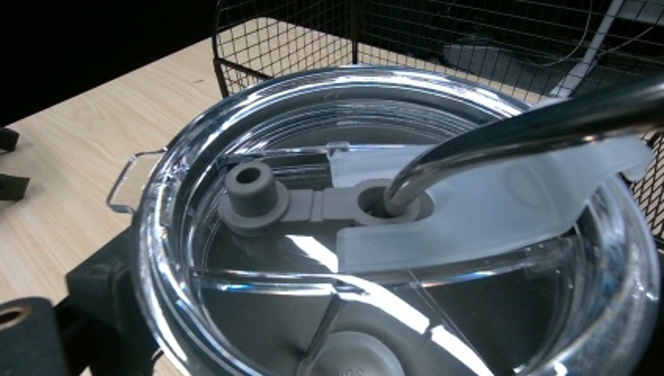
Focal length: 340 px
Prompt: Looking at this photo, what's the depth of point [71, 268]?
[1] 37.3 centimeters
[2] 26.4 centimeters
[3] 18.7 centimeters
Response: 2

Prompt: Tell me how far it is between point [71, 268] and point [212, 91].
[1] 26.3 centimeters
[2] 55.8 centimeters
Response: 1

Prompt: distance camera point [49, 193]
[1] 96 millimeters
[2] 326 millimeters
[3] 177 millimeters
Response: 2

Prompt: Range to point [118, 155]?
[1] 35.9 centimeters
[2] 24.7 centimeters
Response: 1

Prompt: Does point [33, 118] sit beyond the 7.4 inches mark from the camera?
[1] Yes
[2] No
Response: 1

